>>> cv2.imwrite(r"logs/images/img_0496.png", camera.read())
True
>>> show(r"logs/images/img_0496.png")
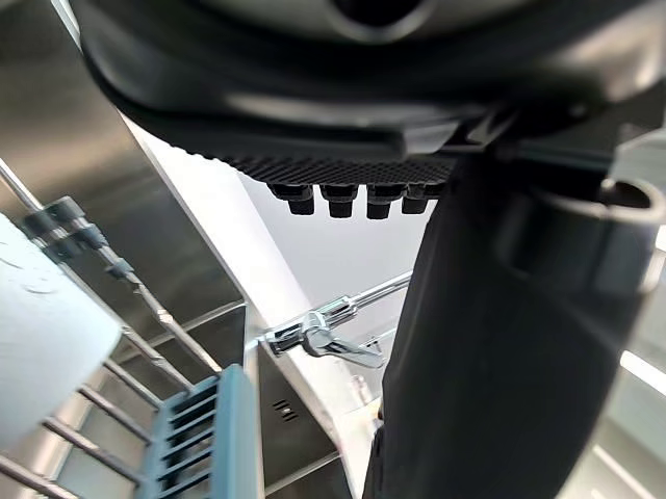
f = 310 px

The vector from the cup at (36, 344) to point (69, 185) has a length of 24.3 centimetres.
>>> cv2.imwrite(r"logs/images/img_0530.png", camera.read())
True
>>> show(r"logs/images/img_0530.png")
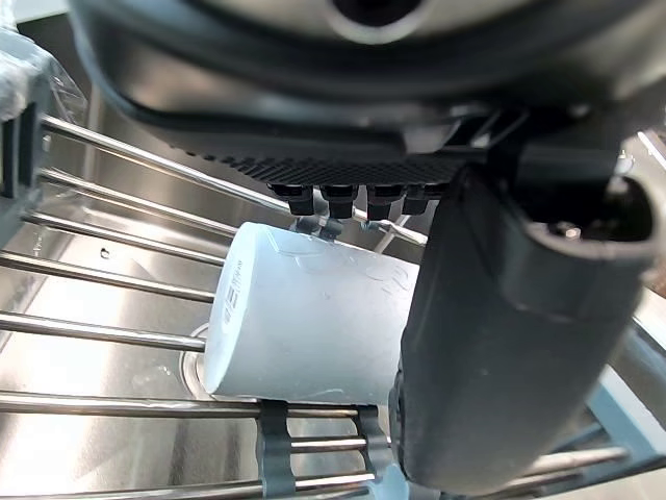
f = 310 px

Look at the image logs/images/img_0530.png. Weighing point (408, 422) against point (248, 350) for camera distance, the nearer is point (408, 422).
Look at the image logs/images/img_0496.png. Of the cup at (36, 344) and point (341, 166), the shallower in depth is point (341, 166).
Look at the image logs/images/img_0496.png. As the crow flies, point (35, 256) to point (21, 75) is 22.3 centimetres.
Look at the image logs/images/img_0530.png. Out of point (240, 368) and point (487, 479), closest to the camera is point (487, 479).
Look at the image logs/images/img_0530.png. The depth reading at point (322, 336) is 10.7 centimetres.
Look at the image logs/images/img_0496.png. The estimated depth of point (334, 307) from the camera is 47.8 centimetres.
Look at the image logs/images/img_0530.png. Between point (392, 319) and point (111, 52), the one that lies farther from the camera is point (392, 319).
